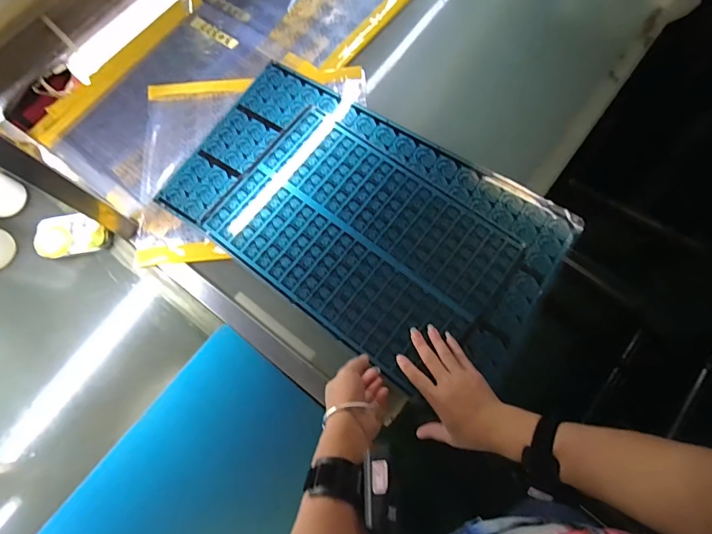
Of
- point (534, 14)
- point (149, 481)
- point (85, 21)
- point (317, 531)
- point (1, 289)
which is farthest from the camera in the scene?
point (534, 14)

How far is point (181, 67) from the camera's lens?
30.43 inches

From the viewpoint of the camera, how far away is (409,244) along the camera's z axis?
0.652 metres

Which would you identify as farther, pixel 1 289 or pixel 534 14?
pixel 534 14

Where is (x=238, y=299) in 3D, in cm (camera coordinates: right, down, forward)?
(-18.3, 5.0, 65.3)

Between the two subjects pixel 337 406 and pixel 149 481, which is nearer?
pixel 337 406

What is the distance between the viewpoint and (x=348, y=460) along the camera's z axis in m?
0.421

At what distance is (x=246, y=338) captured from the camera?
62.2cm

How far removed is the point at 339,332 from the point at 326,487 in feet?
0.798

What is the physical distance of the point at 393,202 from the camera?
673mm

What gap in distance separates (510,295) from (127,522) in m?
0.634

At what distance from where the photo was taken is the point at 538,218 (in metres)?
0.650

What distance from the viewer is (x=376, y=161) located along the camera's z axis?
27.28 inches

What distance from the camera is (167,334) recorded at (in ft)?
2.180

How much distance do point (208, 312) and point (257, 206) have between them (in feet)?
1.226

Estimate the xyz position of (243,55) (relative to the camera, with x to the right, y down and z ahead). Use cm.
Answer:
(-20.9, -39.6, 76.5)

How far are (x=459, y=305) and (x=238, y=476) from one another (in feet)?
1.344

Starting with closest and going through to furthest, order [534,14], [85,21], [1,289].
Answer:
[85,21]
[1,289]
[534,14]

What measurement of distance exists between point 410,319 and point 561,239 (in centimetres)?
27.1

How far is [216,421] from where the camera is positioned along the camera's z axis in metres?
0.622

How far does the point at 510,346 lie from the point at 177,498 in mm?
528

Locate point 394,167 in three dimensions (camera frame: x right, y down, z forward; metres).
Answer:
(0.065, -0.167, 0.685)

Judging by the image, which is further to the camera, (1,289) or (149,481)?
(1,289)
